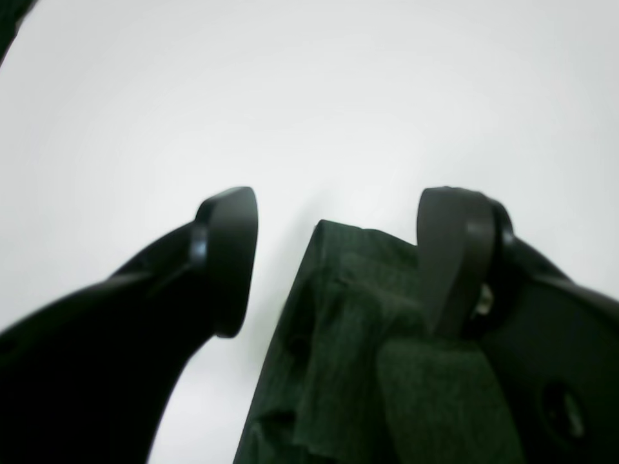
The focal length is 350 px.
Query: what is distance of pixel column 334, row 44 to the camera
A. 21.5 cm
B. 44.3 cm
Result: A. 21.5 cm
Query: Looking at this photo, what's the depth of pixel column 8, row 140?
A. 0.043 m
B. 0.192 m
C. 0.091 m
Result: B. 0.192 m
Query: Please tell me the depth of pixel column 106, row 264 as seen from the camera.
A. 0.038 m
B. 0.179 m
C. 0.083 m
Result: B. 0.179 m
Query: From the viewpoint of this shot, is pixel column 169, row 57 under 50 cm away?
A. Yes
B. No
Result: A. Yes
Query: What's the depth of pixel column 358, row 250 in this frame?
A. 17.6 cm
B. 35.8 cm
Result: A. 17.6 cm
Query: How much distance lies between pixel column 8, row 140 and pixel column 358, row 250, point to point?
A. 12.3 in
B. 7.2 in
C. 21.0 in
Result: B. 7.2 in
